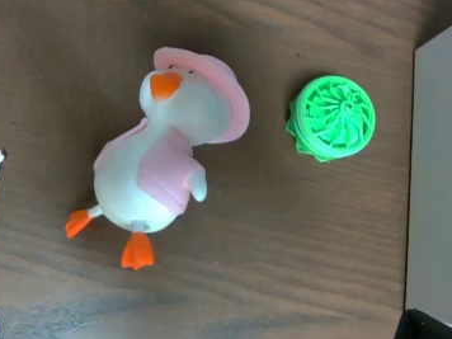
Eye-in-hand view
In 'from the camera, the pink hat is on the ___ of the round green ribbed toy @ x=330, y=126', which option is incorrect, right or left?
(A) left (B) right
B
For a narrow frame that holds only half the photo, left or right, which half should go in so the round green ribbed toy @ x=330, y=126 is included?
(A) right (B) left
A
